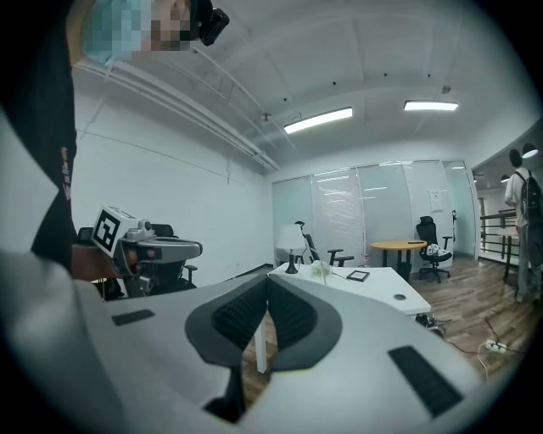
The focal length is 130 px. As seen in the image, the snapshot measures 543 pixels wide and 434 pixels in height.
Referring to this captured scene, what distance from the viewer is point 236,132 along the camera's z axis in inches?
80.87

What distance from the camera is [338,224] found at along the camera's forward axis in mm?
2610

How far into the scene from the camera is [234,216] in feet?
8.579

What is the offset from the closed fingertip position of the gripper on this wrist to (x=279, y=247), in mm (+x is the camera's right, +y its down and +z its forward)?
(62, 176, 787)

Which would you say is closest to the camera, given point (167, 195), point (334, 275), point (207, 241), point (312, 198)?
point (334, 275)

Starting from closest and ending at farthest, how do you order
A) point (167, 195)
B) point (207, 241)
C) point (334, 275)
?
point (334, 275) < point (167, 195) < point (207, 241)

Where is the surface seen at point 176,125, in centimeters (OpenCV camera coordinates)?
(-161.3, -150.6, 159.6)

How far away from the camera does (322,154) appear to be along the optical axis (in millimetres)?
2891

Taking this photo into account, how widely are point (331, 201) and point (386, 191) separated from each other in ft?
3.991

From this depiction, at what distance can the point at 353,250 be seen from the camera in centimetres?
240.0

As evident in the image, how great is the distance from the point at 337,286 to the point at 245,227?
7.941ft

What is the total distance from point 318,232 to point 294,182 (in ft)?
4.580

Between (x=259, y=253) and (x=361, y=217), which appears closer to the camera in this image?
(x=361, y=217)

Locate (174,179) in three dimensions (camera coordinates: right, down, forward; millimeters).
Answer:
(-1484, -546, 1641)

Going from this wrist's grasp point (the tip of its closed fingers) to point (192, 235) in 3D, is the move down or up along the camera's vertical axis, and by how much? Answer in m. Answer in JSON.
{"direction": "down", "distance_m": 0.268}

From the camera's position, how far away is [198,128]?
6.436 feet

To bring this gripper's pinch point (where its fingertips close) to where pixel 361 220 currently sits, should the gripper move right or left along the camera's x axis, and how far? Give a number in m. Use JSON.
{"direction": "right", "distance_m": 1.880}

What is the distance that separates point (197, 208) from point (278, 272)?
1729 millimetres

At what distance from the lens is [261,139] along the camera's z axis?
3.221 meters

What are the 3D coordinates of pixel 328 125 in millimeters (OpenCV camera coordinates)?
(1465, -2298, 2747)

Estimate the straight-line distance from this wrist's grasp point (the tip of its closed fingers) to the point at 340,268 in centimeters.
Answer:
107.2

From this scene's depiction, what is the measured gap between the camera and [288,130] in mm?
2096

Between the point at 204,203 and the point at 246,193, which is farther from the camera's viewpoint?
the point at 246,193

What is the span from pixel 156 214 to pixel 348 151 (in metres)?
3.870

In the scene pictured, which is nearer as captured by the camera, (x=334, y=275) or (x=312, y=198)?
(x=334, y=275)

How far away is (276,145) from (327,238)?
2920mm

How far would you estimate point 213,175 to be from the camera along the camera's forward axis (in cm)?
225.4
